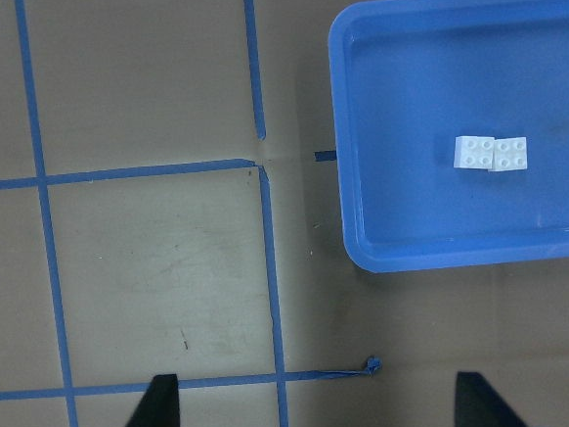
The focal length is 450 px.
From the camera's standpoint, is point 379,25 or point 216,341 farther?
point 216,341

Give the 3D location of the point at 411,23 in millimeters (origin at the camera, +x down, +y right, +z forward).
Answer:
(-191, 128, 459)

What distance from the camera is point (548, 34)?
0.465 meters

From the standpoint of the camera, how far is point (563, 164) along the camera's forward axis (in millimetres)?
476

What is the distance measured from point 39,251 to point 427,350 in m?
0.442

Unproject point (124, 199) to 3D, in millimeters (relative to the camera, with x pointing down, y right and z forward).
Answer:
(-15, -174, 493)

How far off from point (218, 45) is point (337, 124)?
0.500ft

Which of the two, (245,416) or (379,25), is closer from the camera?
(379,25)

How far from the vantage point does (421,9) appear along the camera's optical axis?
17.27 inches

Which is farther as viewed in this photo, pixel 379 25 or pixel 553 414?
pixel 553 414

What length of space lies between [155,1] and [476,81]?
344 millimetres

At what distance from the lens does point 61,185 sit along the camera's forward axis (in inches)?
19.42

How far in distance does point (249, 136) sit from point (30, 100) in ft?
0.782

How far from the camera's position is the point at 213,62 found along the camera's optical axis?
0.477m

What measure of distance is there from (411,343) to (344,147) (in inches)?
8.99

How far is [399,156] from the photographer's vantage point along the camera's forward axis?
480 mm

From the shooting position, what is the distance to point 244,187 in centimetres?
48.8

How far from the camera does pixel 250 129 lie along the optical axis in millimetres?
483

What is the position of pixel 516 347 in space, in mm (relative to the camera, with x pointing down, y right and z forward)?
(146, 255, 496)

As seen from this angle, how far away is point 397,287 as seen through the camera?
19.45 inches

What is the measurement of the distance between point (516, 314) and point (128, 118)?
47.0 centimetres
